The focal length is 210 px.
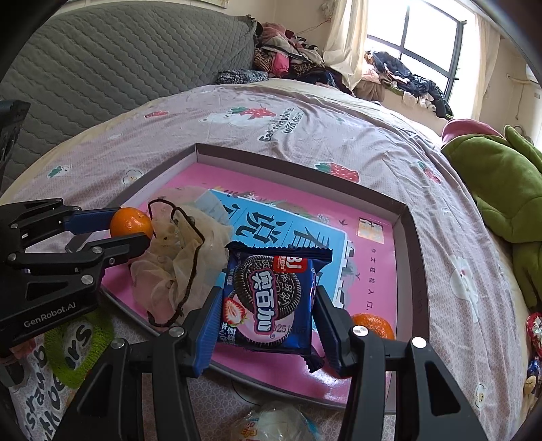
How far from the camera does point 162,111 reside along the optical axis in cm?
44.7

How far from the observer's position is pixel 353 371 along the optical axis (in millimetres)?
62

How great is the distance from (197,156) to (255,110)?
0.289 metres

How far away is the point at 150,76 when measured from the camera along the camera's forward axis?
1.858ft

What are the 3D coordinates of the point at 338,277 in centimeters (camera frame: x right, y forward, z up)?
(6.0, 17.0, -3.4)

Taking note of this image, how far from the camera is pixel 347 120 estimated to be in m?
0.504

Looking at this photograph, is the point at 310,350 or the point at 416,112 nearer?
the point at 310,350

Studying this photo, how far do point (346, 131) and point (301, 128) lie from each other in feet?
0.402

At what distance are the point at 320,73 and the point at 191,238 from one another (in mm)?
1910

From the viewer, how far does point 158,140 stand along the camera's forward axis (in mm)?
325

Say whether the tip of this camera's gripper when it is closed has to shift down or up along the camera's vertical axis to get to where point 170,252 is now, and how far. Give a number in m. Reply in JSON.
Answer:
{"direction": "up", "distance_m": 0.026}

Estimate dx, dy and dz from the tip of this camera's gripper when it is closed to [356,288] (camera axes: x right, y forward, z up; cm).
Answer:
(7.4, 3.4, -0.7)

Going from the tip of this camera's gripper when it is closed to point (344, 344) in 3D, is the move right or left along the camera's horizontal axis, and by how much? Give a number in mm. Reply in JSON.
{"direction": "right", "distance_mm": 29}

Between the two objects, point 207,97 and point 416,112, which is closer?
point 207,97

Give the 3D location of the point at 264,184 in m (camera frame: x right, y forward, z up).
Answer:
(-0.005, 0.253, 0.066)

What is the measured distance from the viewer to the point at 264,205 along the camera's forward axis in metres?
0.225

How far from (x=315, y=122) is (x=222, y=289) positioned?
473mm

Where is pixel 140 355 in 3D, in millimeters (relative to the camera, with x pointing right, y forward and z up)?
(-52, 62, -47)

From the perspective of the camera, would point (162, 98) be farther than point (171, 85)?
No

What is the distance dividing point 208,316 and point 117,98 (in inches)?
33.88

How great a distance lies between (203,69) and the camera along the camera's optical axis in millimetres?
820

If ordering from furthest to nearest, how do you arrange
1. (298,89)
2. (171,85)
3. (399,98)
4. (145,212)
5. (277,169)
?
(399,98) → (298,89) → (171,85) → (277,169) → (145,212)

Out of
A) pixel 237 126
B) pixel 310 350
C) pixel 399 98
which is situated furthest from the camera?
pixel 399 98

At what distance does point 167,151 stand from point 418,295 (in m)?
0.369

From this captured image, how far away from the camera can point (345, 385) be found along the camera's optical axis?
107 mm

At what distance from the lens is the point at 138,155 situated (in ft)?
0.926

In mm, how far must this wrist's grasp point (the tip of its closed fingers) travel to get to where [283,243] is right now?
70
